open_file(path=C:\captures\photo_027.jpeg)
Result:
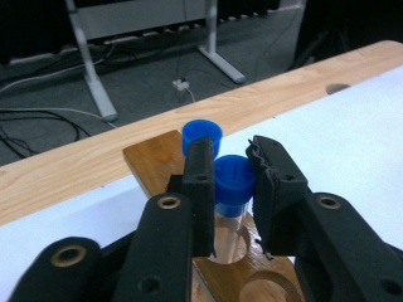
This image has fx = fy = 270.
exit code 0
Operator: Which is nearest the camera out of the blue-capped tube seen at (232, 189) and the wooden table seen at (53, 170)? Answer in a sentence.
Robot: The blue-capped tube seen at (232, 189) and the wooden table seen at (53, 170) differ in depth, and the closer of them is the blue-capped tube.
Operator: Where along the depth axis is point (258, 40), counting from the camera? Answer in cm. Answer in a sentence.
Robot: Seen from the camera, point (258, 40) lies at a depth of 196 cm.
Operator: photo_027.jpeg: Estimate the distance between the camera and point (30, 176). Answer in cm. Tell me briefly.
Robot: Looking through the camera, point (30, 176) is about 28 cm away.
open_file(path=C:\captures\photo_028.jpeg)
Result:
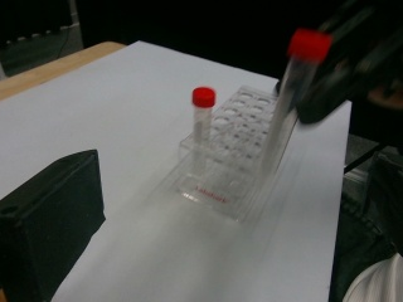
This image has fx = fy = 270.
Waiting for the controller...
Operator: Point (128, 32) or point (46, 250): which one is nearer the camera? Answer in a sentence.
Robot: In the depth comparison of point (128, 32) and point (46, 250), the closer one is point (46, 250).
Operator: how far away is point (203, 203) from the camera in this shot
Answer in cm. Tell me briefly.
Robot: The depth of point (203, 203) is 30 cm.
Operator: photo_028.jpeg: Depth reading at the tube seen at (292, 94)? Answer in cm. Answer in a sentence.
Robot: The distance between the lens and the tube seen at (292, 94) is 17 cm.
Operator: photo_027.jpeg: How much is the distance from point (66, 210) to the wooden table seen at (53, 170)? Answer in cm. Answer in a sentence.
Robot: Going straight from point (66, 210) to the wooden table seen at (53, 170) covers 8 cm.
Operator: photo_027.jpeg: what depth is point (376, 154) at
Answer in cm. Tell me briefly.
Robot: Looking through the camera, point (376, 154) is about 28 cm away.
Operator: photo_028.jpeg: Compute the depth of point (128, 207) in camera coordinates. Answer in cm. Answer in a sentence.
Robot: As far as I can tell, point (128, 207) is 29 cm from the camera.
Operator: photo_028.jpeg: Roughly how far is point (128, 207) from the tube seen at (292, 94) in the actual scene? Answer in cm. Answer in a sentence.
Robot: distance from point (128, 207) to the tube seen at (292, 94) is roughly 20 cm
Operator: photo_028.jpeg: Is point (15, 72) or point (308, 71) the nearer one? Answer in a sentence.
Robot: Of point (308, 71) and point (15, 72), the one nearer the lens is point (308, 71).
